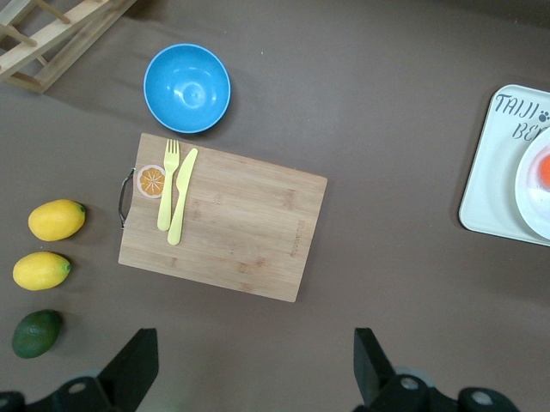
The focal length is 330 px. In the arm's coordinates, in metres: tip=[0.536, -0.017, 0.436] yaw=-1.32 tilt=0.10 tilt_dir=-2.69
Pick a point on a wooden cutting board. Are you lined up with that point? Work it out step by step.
Wooden cutting board: pixel (251, 209)
Spot straight below the gripper: (267, 200)
Error right in the image ≈ -0.029 m
Error up in the image ≈ -0.015 m
Image right, in the arm's axes = (cos(yaw), sin(yaw)) = (cos(-1.32), sin(-1.32)) = (0.248, -0.969)
Image up, in the arm's axes = (-sin(yaw), cos(yaw)) = (0.969, 0.248)
Move = error right · image right + error up · image up = -0.029 · (0.248, -0.969) + (-0.015) · (0.969, 0.248) = (-0.022, 0.024) m
Target = tip + move = (0.536, -0.017) + (-0.022, 0.024) = (0.514, 0.007) m
Distance to move = √((-0.022)² + 0.024²) = 0.033 m
Lined up (within 0.02 m)? 0.033 ≥ 0.02, so no
